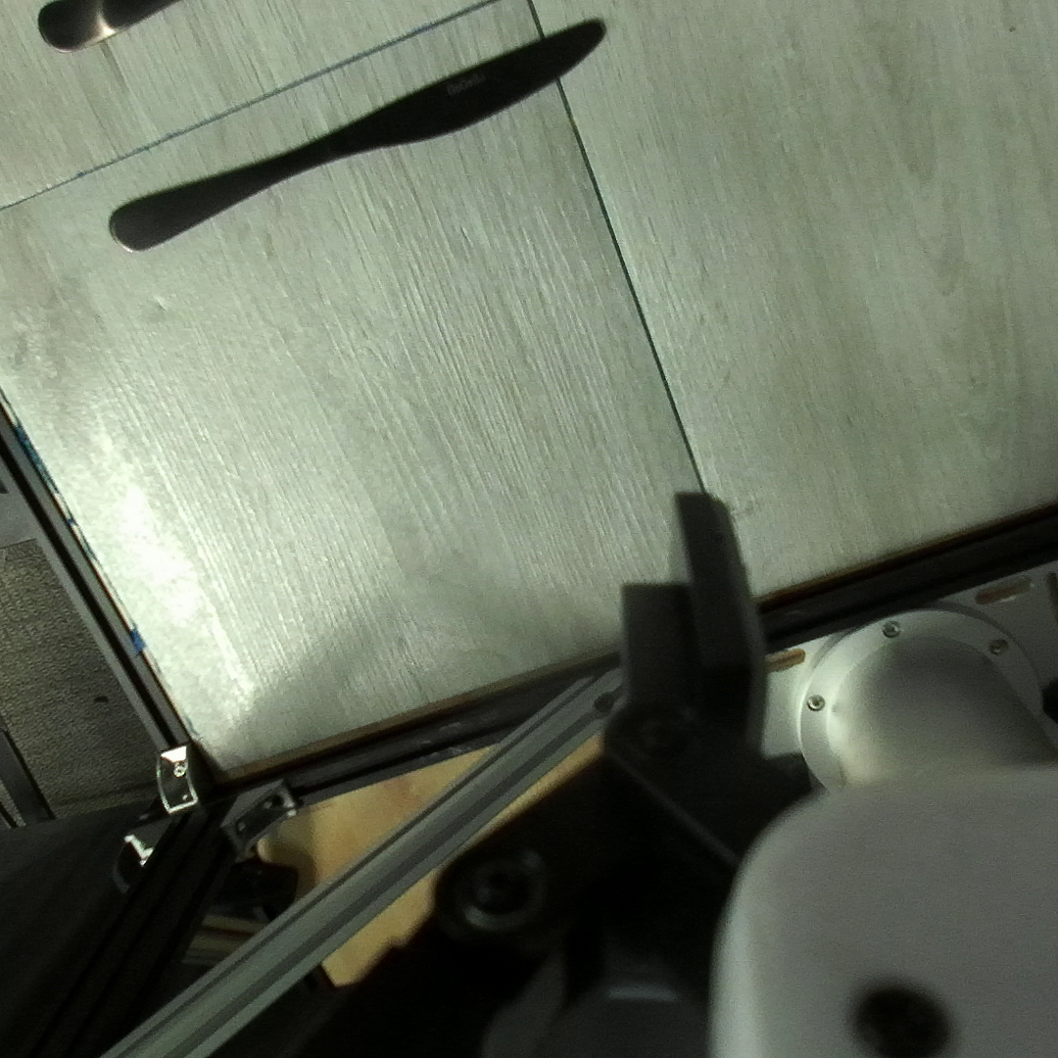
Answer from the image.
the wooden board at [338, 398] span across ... 0.302 m.
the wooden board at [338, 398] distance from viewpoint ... 0.513 m.
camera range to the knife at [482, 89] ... 0.463 m.
